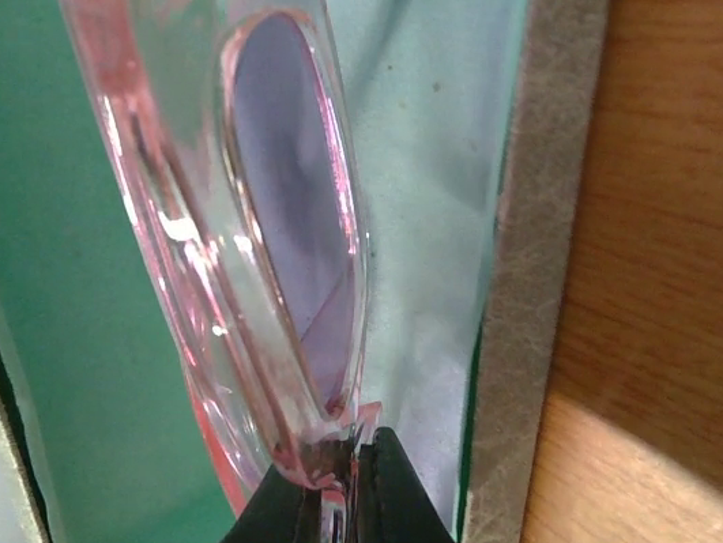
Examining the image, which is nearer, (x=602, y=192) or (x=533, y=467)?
(x=602, y=192)

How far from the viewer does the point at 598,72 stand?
74 mm

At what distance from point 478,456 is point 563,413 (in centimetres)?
1.7

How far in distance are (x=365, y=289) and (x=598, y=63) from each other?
0.207 feet

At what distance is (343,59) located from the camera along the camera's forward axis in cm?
11.3

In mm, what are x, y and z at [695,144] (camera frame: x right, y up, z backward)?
(41, 16, -68)

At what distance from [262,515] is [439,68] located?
0.076 metres

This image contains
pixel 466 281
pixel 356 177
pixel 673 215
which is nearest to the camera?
pixel 673 215

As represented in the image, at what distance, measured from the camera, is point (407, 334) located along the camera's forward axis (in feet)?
0.371

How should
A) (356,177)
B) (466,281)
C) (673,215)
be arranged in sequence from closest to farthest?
(673,215)
(466,281)
(356,177)

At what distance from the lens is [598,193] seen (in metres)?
0.079

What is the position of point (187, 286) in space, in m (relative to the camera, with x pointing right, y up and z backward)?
(-0.032, -0.003, -0.098)

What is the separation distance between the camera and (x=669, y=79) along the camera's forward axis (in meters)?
0.068

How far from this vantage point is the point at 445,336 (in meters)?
0.107

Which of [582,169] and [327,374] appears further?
[327,374]

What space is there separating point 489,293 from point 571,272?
0.044 feet

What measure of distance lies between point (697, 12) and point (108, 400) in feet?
0.346

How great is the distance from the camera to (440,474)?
11.8 cm

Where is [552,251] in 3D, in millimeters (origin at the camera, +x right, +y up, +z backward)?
(30, 3, -84)

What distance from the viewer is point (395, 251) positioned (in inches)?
4.33

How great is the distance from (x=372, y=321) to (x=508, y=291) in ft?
0.129

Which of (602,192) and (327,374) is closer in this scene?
(602,192)

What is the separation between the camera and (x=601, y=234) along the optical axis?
8.0 cm
